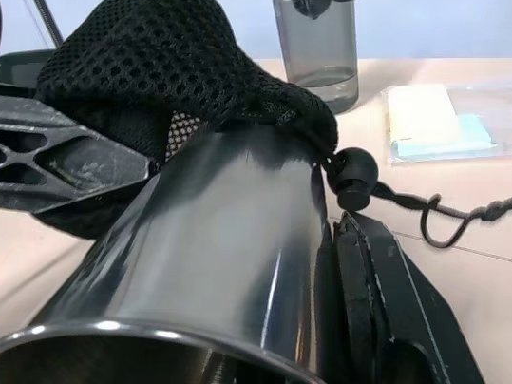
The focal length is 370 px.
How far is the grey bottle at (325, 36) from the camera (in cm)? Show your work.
Actual span ≈ 8.2 cm
Edge pixels: (279, 36), (355, 36)
Span in pixels = 355 - 279 = 76 px
Depth = focal length * actual span / span in pixels = 370 * 8.2 / 76 = 39.9 cm
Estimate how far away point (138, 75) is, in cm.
8.7
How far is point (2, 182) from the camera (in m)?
0.081
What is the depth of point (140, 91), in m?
0.086
